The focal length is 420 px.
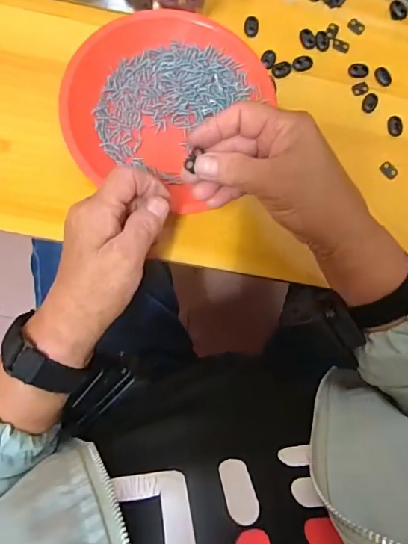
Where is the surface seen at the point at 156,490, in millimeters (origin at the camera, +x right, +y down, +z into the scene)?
(-24, 112, 225)

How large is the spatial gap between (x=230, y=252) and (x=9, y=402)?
0.217m

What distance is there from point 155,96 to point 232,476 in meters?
0.334

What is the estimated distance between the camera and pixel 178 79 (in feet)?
1.336

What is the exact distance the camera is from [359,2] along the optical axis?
0.447 metres

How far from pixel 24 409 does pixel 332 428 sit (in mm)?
204

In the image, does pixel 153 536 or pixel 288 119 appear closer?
pixel 153 536

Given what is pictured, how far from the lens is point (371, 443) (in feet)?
0.847

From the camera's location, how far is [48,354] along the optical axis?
28.8cm

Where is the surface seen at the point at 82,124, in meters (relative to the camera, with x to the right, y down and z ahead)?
(-0.110, -0.135, 0.382)

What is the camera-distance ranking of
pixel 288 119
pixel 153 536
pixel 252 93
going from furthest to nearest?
1. pixel 252 93
2. pixel 288 119
3. pixel 153 536

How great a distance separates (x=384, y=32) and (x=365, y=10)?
0.033 meters

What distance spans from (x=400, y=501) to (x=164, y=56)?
1.320 ft

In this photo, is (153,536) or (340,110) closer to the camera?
(153,536)

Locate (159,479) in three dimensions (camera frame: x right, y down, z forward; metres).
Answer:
(-0.023, 0.109, 0.232)

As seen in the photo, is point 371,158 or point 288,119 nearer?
point 288,119

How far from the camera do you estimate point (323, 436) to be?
0.252m

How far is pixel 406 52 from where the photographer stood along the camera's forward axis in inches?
17.55

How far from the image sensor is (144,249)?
285 mm

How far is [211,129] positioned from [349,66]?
246 millimetres

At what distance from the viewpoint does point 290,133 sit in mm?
270

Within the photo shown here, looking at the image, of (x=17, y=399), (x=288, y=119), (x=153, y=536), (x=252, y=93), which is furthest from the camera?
(x=252, y=93)

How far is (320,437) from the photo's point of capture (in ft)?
0.820
